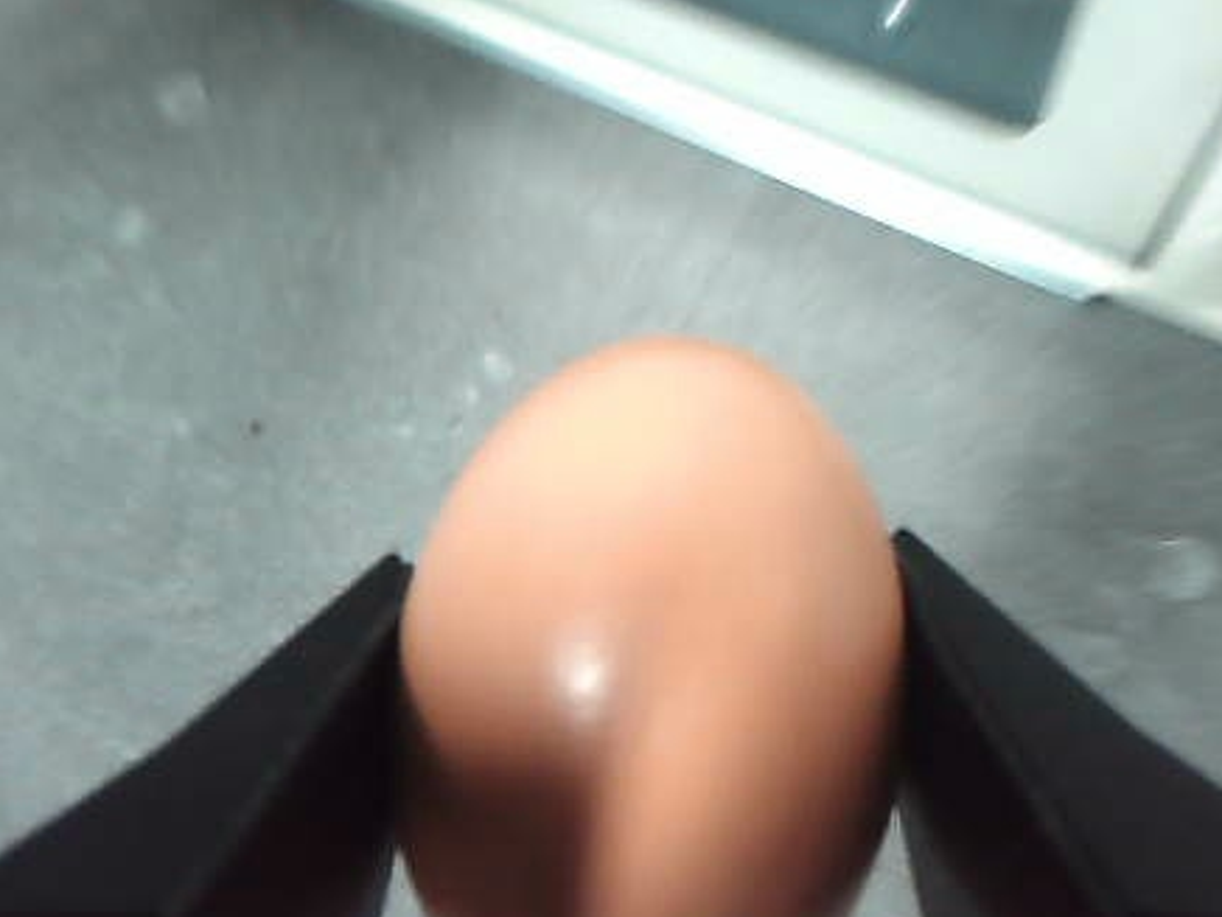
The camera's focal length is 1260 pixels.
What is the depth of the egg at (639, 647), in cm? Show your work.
Physical size ≈ 3.8 cm
Opposite edges: (402, 647), (901, 647)
Size in the image = 901 - 402 = 499 px
Depth = focal length * physical size / size in the image = 1260 * 3.8 / 499 = 9.6 cm
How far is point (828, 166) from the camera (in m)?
0.337
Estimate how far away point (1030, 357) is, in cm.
34.1
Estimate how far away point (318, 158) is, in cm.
38.9
